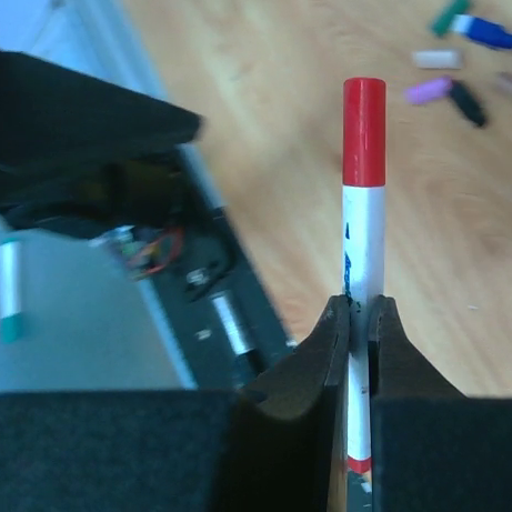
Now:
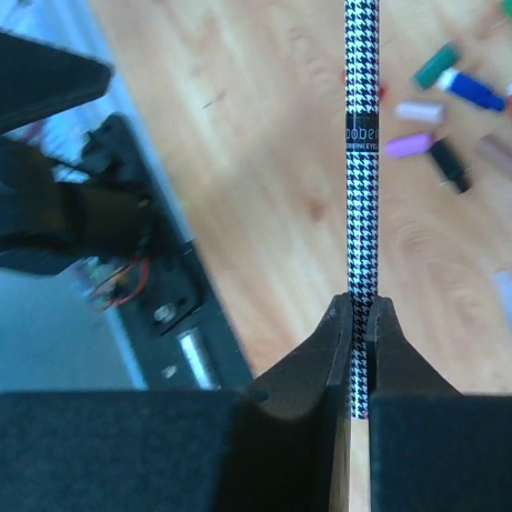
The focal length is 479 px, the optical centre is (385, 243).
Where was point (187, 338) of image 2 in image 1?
[220, 299]
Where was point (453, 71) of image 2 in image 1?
[466, 17]
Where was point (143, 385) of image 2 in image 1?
[178, 352]
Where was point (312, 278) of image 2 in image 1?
[338, 228]
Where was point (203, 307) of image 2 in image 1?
[235, 269]
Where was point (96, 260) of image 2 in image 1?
[129, 236]
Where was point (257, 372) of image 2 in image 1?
[287, 328]
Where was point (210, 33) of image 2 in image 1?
[235, 11]
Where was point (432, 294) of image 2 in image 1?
[456, 229]
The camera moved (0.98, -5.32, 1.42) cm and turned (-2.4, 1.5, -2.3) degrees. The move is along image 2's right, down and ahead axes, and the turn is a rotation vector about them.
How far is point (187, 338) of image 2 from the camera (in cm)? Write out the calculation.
Match in image 1: (220, 299)
Lens distortion: small
Without the rotation = (220, 299) rotated by (2.4, -1.5, 2.3) degrees = (205, 272)
Parallax in y = 272 - 338 = -66 px
Pixels from centre = 272 - 243 = 29 px
Depth = (focal length × move down - pixels from centre × move ahead) / parallax = (479 × (-5.32) - 29 × 1.42) / (-66) = (-2548.28 - 41.18) / (-66) = -2589.46 / (-66) = 39.2 cm
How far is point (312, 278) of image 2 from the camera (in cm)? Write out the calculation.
Match in image 1: (338, 228)
Lens distortion: small
Without the rotation = (338, 228) rotated by (2.4, -1.5, 2.3) degrees = (326, 206)
Parallax in y = 206 - 278 = -72 px
Pixels from centre = 206 - 243 = -37 px
Depth = (focal length × move down - pixels from centre × move ahead) / parallax = (479 × (-5.32) - (-37) × 1.42) / (-72) = (-2548.28 - (-52.54)) / (-72) = -2495.74 / (-72) = 34.7 cm
